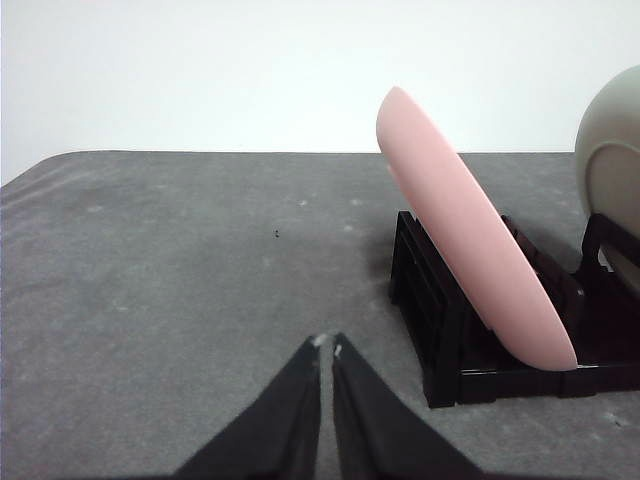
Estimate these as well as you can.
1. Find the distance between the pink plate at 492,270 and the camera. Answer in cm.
19.9 centimeters
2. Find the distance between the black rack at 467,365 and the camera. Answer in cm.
27.7 centimeters
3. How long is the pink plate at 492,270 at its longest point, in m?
0.168 meters
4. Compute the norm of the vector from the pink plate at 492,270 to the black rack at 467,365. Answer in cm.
10.1 centimeters
